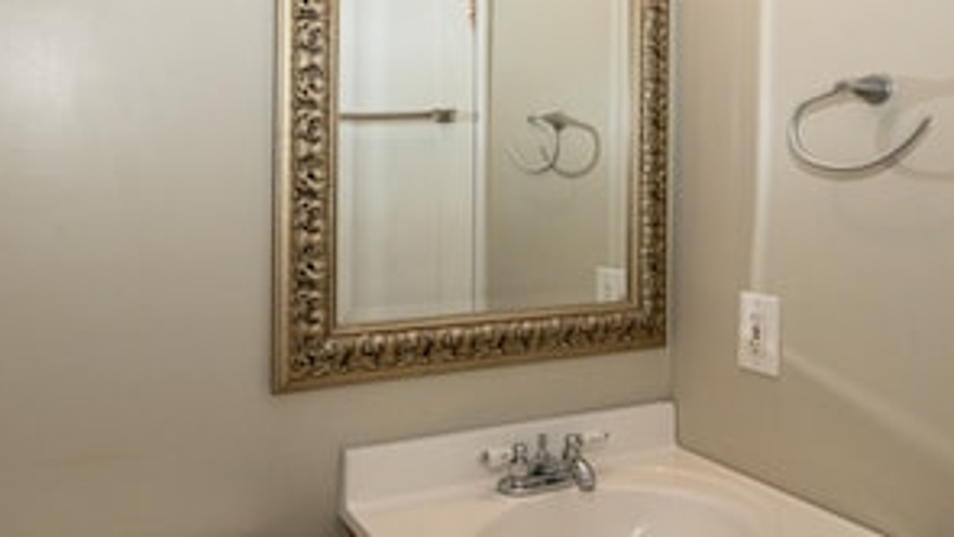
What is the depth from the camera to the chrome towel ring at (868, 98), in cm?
113.8
